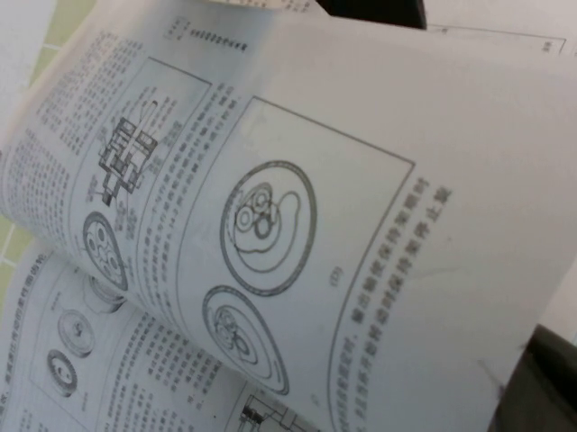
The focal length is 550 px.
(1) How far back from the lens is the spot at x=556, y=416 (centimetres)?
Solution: 7.1
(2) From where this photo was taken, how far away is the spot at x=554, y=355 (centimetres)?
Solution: 9.1
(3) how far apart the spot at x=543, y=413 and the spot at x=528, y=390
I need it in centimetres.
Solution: 0.7
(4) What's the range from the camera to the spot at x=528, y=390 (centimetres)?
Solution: 7.9
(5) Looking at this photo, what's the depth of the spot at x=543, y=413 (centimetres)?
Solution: 7.2
